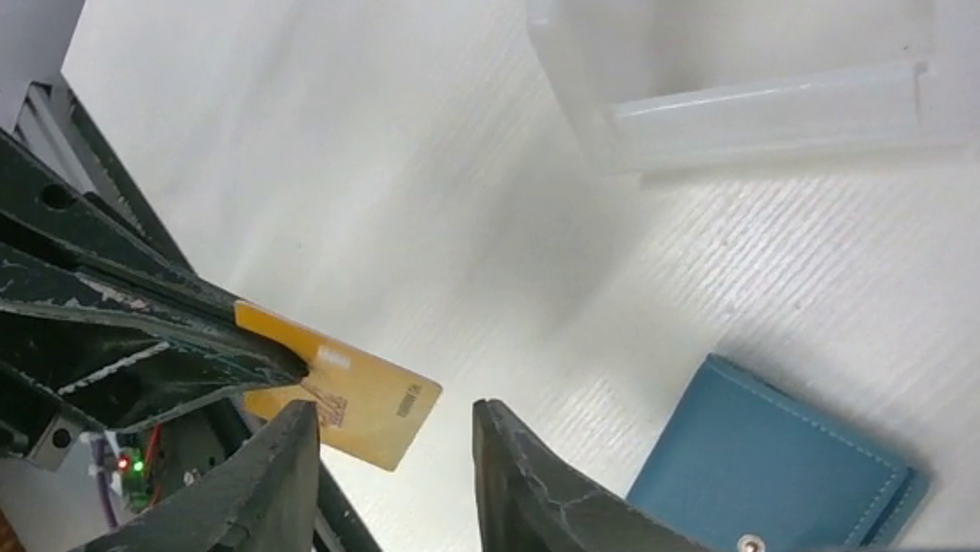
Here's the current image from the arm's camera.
**Question:** Should I advise someone starting from the gold card at (375, 398) to search to the right in the image for the teal wallet at (766, 482)?
(A) yes
(B) no
**Answer:** A

**Question:** For a narrow frame that holds only half the photo, left or right, which half should go in so the teal wallet at (766, 482) is included?
(A) left
(B) right
**Answer:** B

